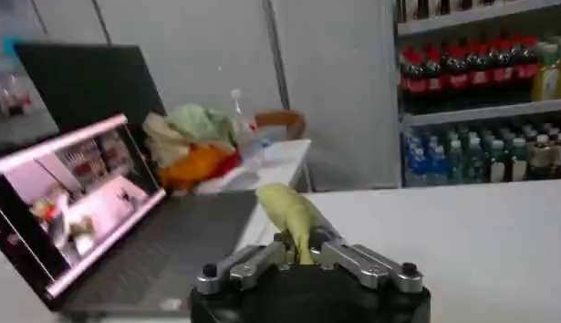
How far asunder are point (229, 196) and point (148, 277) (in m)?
0.266

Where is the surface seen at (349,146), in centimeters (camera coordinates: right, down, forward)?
(45.2, -9.8, 196.4)

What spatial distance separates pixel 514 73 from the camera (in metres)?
1.094

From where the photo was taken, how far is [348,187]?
2.093m

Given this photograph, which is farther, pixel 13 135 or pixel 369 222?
pixel 13 135

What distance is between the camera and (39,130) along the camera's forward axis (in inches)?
90.43

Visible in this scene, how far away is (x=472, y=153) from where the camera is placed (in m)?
1.223

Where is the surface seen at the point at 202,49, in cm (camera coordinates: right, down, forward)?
(-52.1, -74.1, 199.7)

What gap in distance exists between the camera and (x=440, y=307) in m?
0.347

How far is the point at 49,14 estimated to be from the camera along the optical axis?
222.5cm

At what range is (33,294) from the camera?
0.538m

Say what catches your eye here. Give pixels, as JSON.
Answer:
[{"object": "shirt", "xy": [288, 213]}]

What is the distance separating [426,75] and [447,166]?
39.5 centimetres

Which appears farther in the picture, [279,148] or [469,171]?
[469,171]

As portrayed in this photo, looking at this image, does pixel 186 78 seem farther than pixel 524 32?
Yes

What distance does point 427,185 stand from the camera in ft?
4.339

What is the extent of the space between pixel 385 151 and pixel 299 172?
1.239 metres

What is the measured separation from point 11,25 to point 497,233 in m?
3.071
